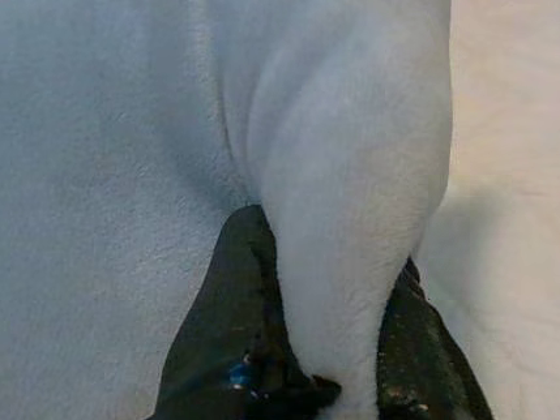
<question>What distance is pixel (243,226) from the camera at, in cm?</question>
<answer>7.8 centimetres</answer>
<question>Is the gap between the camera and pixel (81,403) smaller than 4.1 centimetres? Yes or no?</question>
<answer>no</answer>
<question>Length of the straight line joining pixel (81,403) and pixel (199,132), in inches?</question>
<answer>2.1 inches</answer>
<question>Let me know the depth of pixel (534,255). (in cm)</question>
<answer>33.7 centimetres</answer>
